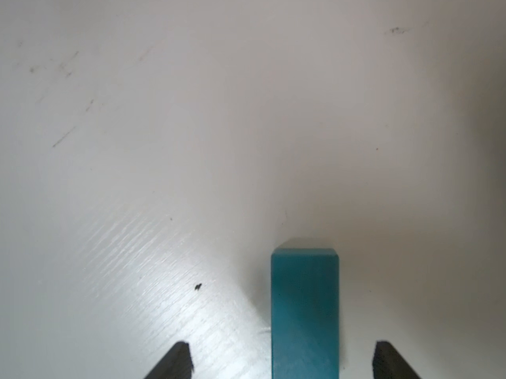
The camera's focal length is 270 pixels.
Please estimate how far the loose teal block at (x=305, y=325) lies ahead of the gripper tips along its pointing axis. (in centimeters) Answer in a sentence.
The gripper's remaining advance to be level with the loose teal block at (x=305, y=325) is 1.6 cm.

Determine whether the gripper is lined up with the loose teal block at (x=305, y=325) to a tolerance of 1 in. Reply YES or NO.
YES

